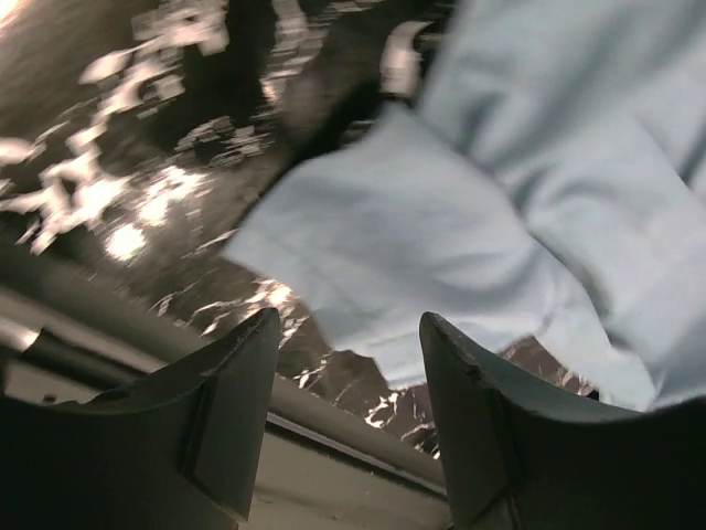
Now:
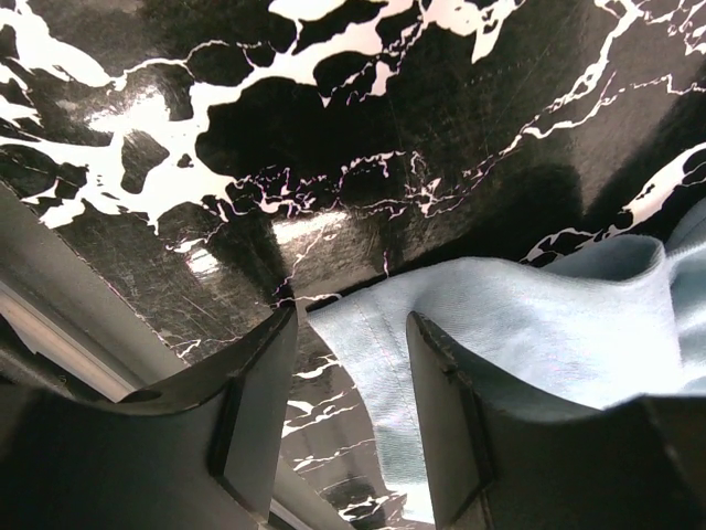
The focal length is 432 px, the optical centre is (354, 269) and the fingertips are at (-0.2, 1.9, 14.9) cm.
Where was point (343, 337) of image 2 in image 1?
[254, 258]
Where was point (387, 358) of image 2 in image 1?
[290, 260]
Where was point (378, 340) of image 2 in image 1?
[278, 252]
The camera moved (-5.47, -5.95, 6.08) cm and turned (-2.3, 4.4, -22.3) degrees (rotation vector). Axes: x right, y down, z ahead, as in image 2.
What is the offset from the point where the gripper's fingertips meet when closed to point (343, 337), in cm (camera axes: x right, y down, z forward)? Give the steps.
Same point in image 1: (254, 258)
Lens distortion: small
Without the rotation = (254, 258) rotated by (2.3, -4.4, 22.3) degrees = (234, 196)
Parallax in y = 196 - 337 = -141 px
Pixels from centre = 196 - 269 = -73 px
Depth = (focal length · move down - pixels from centre · move ahead) / parallax = (432 · (-5.95) - (-73) · 6.08) / (-141) = (-2570.4 - (-443.84)) / (-141) = -2126.56 / (-141) = 15.1 cm
Right of the camera = (x - centre x) · depth / focal length = (343 - 354) · 15.1 / 432 = -0.4 cm
Down from the camera = (y - centre y) · depth / focal length = (337 - 269) · 15.1 / 432 = 2.4 cm
From the fingertips = (right, down, depth) - fingertips = (-0.4, 2.4, 15.1) - (-0.2, 1.9, 14.9) = (-0.2, 0.5, 0.2) cm
If I closed now, would that point be between the fingertips? yes
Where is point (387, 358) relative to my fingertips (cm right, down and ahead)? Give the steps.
Same point in image 1: (290, 260)
Lens distortion: small
Without the rotation = (290, 260) rotated by (2.3, -4.4, 22.3) degrees = (268, 212)
Parallax in y = 212 - 358 = -146 px
Pixels from centre = 212 - 269 = -57 px
Depth = (focal length · move down - pixels from centre · move ahead) / parallax = (432 · (-5.95) - (-57) · 6.08) / (-146) = (-2570.4 - (-346.56)) / (-146) = -2223.84 / (-146) = 15.2 cm
Right of the camera = (x - centre x) · depth / focal length = (387 - 354) · 15.2 / 432 = 1.2 cm
Down from the camera = (y - centre y) · depth / focal length = (358 - 269) · 15.2 / 432 = 3.1 cm
From the fingertips = (right, down, depth) - fingertips = (1.2, 3.1, 15.2) - (-0.2, 1.9, 14.9) = (1.4, 1.2, 0.3) cm
If I closed now, would that point be between the fingertips? yes
